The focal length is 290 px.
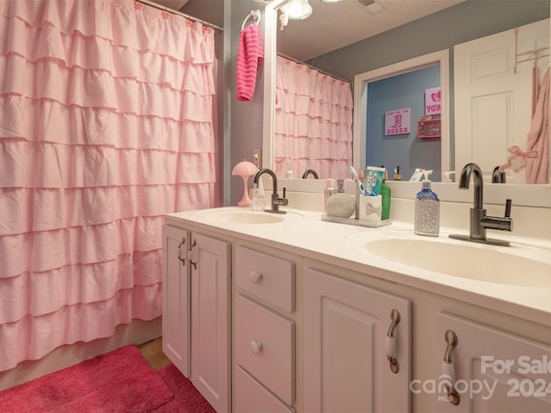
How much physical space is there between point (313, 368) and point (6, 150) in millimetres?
1488

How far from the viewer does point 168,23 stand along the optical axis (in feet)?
5.43

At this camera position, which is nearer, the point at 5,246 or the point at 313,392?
the point at 313,392

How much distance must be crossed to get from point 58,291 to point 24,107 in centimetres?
86

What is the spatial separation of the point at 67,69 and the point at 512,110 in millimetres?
1806

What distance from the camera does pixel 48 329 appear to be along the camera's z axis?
139 centimetres

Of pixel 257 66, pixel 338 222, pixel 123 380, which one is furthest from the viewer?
pixel 257 66

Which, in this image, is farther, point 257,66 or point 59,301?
point 257,66

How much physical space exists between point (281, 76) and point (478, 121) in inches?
40.3

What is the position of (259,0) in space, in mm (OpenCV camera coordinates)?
(-90, -1147, 1638)

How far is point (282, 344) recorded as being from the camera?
809mm

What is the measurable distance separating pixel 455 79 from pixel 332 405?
1.05 meters

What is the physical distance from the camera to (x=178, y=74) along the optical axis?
67.7 inches

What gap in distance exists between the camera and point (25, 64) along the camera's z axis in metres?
1.27

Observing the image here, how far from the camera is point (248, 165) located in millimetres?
1637

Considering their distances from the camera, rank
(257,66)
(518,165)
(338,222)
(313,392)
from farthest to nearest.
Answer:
(257,66)
(338,222)
(518,165)
(313,392)

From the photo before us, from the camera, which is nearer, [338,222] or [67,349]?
[338,222]

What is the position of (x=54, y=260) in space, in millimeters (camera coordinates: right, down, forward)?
(-1045, 255, 1377)

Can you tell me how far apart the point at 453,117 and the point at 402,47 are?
14.2 inches

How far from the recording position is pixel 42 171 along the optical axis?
4.34 ft

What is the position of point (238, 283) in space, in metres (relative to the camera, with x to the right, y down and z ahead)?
(-0.12, 0.25, 0.96)

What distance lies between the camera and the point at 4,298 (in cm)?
127

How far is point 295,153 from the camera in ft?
5.26
